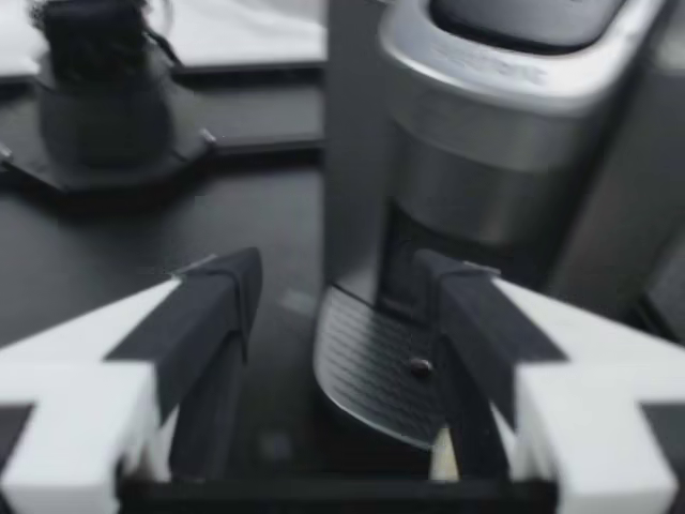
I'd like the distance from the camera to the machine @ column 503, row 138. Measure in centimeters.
28.7 cm
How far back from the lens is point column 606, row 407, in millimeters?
62 mm
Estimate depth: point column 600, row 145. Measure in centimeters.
35.1 cm
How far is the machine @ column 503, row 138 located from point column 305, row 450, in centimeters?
27.1 cm
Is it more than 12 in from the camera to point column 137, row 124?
Yes
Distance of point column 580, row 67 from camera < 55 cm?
Yes
